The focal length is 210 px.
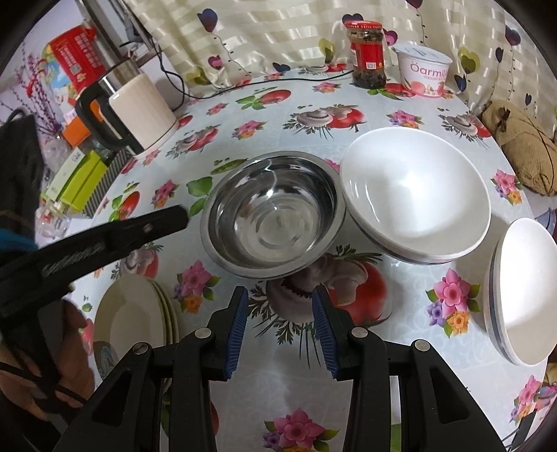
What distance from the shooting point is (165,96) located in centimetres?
47.5

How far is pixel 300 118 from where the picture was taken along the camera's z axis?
29.3 centimetres

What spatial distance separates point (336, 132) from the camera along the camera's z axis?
0.834 feet

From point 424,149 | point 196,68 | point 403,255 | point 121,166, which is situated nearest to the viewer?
point 403,255

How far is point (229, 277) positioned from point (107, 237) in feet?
0.386

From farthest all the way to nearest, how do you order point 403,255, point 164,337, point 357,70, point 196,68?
point 196,68, point 357,70, point 164,337, point 403,255

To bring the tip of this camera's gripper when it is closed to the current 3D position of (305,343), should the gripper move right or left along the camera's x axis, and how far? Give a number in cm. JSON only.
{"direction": "right", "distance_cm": 2.0}

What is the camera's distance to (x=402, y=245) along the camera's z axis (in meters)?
0.096

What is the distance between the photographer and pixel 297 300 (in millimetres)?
171

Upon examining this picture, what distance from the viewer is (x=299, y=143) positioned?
0.261m

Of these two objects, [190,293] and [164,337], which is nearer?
[164,337]

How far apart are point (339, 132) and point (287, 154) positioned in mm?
111

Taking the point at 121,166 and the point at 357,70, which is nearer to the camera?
the point at 357,70

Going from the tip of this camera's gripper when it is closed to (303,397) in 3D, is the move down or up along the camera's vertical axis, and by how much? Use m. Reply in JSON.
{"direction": "down", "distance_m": 0.088}

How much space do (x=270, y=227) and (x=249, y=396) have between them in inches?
6.31

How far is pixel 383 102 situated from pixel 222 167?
278 millimetres

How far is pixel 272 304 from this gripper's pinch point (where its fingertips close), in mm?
51

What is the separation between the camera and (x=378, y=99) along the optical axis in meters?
0.276

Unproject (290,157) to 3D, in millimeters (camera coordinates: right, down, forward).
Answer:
(12, -75, 194)

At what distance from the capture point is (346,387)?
0.413ft

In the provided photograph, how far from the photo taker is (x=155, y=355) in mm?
62

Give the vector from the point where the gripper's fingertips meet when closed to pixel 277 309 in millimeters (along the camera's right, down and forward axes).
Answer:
(-1, 25, 42)

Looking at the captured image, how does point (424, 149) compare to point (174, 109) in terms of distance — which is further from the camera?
point (174, 109)

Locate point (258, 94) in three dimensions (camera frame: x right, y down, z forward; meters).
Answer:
(-0.042, -0.304, 0.386)

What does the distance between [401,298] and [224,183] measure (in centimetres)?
19.2

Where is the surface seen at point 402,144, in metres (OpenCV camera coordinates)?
(0.097, -0.072, 0.135)

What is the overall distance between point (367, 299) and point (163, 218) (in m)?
0.161
